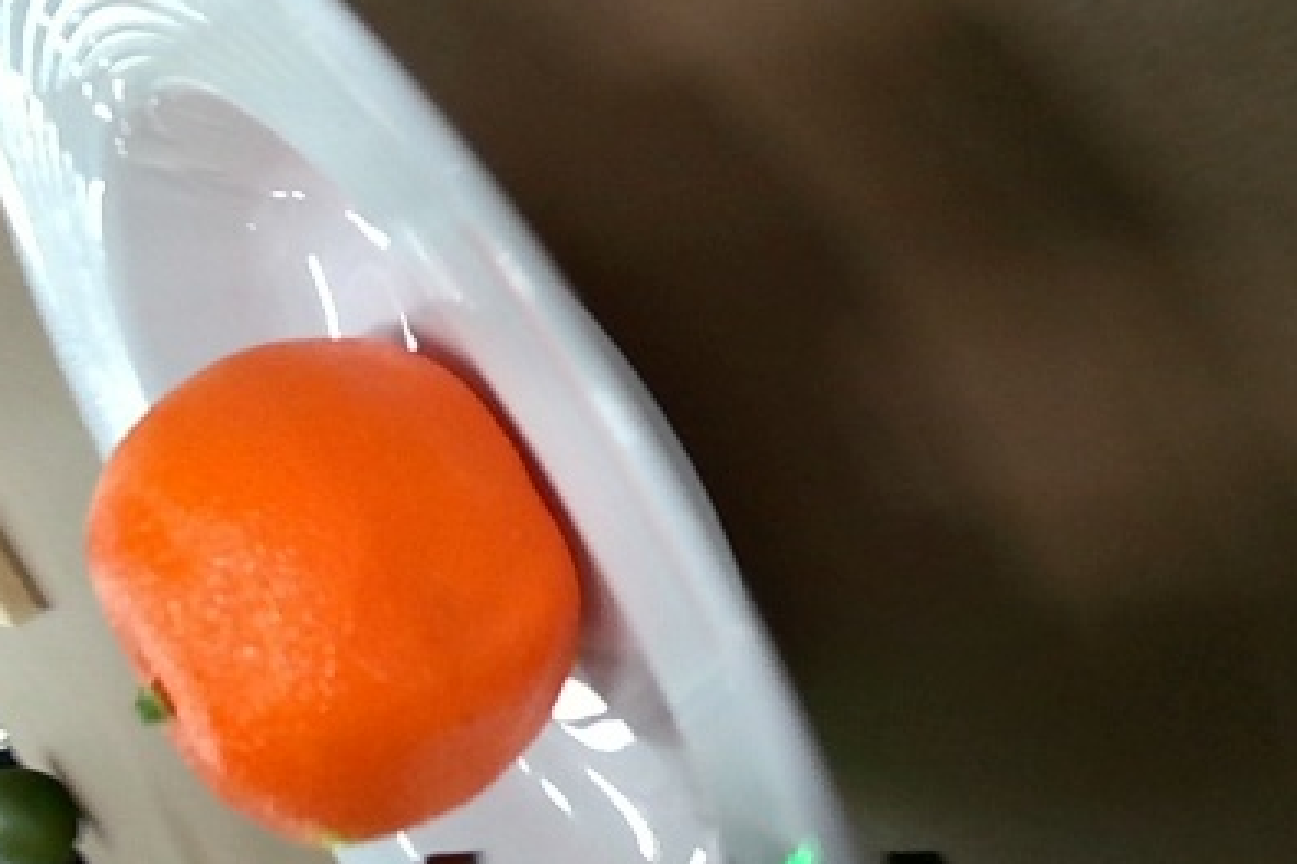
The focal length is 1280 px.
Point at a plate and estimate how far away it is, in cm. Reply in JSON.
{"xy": [221, 172], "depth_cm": 17.7}
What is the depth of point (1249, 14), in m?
0.098
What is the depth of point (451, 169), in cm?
11.2
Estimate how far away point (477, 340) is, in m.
0.136
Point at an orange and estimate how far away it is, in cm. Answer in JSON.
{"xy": [333, 560], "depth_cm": 14.5}
